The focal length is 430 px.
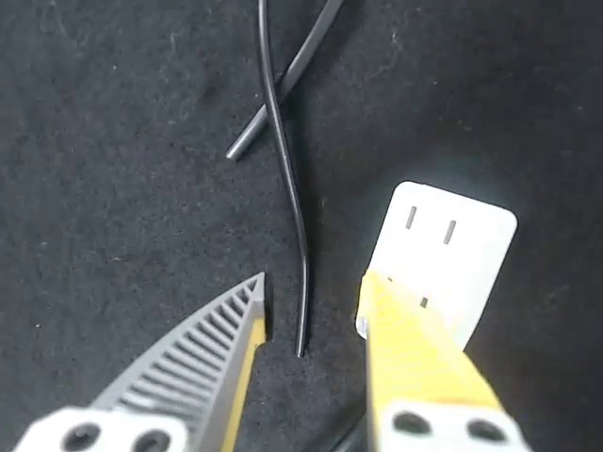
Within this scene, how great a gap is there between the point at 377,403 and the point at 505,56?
0.346 ft

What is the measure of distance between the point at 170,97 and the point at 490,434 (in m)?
0.128

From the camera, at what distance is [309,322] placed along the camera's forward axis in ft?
0.476

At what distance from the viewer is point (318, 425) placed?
14.9 centimetres

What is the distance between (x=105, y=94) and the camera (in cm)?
14.7

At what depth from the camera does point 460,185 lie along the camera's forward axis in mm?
132

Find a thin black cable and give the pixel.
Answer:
(303,260)

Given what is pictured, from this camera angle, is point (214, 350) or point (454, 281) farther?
point (454, 281)

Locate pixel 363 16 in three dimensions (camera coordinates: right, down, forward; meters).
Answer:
(0.022, -0.062, 0.131)

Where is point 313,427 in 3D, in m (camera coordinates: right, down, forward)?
(0.008, 0.072, 0.149)

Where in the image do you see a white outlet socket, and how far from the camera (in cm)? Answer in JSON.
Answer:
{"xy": [443, 249], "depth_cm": 12.0}

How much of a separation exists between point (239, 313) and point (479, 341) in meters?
0.078

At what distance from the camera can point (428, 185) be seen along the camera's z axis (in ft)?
0.439

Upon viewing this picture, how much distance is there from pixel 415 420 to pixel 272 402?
8.5 cm

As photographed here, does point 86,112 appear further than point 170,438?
Yes

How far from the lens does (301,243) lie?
0.456 feet

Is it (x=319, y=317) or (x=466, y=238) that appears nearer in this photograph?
(x=466, y=238)

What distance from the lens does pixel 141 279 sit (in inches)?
6.01

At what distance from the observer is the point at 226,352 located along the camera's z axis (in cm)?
9.7
